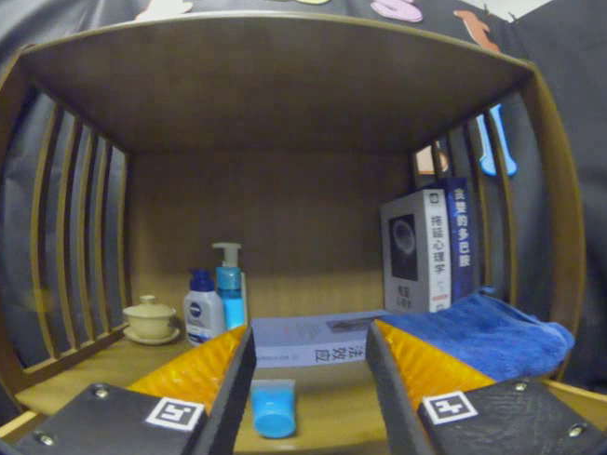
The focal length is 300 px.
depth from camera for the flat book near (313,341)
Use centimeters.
36.7 centimeters.
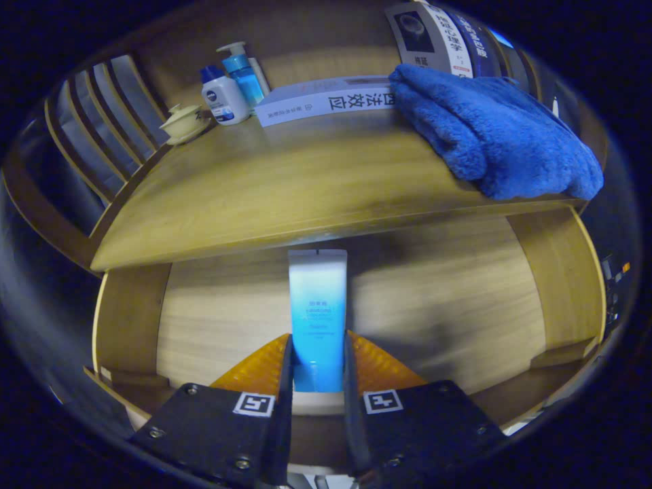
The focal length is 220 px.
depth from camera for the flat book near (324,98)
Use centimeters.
19.9 centimeters.
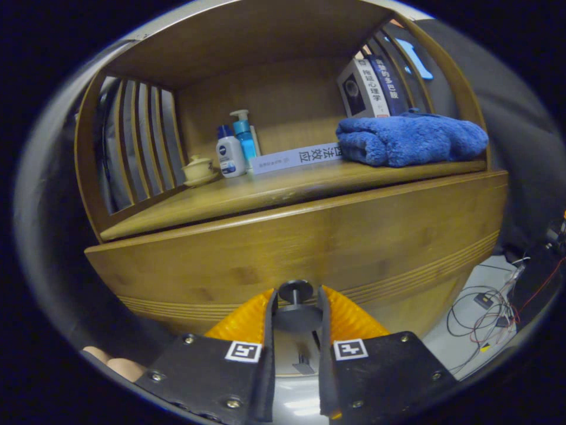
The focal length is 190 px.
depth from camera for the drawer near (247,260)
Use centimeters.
14.5 centimeters.
